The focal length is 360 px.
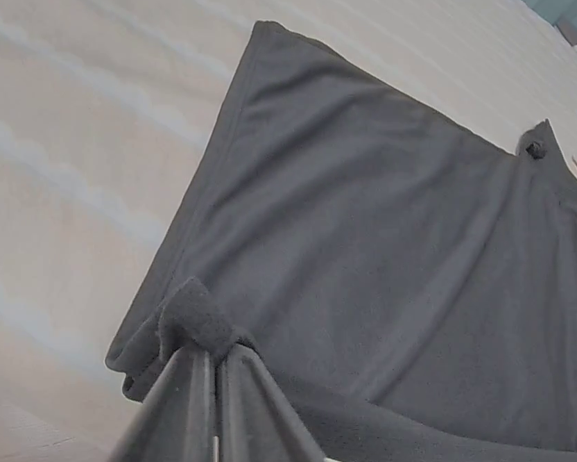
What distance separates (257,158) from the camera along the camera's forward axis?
24.7cm

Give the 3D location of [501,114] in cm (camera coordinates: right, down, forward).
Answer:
(31.9, -15.7, 48.6)

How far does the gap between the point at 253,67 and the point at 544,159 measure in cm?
45.6

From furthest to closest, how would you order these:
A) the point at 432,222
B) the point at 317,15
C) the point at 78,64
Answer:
1. the point at 317,15
2. the point at 432,222
3. the point at 78,64

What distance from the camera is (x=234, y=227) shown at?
221 millimetres

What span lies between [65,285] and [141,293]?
0.04m

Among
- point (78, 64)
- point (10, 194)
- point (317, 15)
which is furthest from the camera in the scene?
point (317, 15)

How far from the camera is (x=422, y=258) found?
28.7cm

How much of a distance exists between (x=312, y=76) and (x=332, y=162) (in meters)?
0.09

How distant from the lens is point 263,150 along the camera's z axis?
252 mm

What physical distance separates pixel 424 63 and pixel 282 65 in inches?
9.65

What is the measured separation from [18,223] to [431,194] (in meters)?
0.32

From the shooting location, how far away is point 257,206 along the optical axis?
23.4 cm

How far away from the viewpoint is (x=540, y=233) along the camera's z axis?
0.39 meters

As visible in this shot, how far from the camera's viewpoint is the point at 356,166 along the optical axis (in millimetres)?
290

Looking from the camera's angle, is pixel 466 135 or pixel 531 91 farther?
pixel 531 91

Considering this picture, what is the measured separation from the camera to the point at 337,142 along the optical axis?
0.948 ft

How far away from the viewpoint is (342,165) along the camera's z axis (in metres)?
0.28

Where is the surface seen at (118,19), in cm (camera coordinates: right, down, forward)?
(-13.6, -17.3, 24.0)

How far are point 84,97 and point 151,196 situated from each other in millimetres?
86

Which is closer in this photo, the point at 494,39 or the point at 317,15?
the point at 317,15

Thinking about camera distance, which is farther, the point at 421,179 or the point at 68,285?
the point at 421,179

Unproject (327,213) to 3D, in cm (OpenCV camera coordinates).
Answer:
(2.8, -1.2, 25.9)
